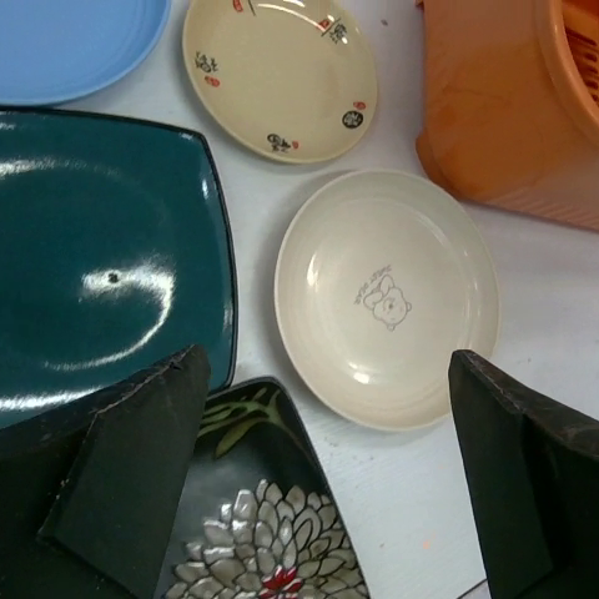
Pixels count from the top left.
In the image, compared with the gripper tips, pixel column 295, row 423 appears lower.
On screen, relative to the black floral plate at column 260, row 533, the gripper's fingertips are higher.
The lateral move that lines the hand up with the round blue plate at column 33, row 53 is 18.8 centimeters to the left.
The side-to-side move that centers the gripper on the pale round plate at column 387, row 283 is 3.9 centimeters to the right.
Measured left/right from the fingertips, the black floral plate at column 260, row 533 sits 4.9 centimeters to the left.
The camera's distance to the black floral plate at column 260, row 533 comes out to 31.9 centimeters.
